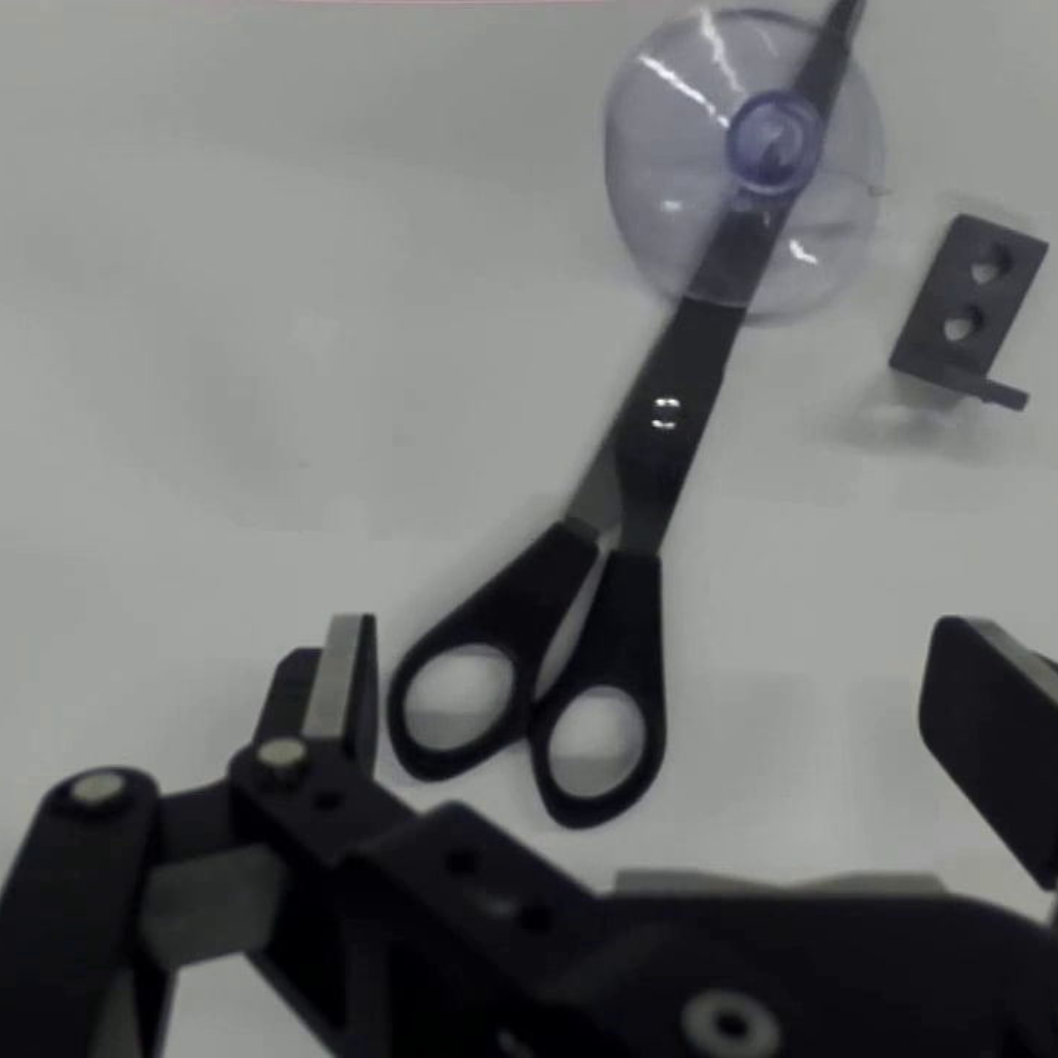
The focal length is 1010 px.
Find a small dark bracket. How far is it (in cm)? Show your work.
Pixel: (969, 301)
Edge pixels: (953, 391), (1012, 229)
Size in the image = √((1012 - 953)² + (391 - 229)²) = 172 px
Physical size ≈ 2.8 cm
Depth = focal length · physical size / size in the image = 1010 · 2.8 / 172 = 16.4 cm
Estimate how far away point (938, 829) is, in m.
0.198
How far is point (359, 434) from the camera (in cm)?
17.1
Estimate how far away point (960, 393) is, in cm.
17.3
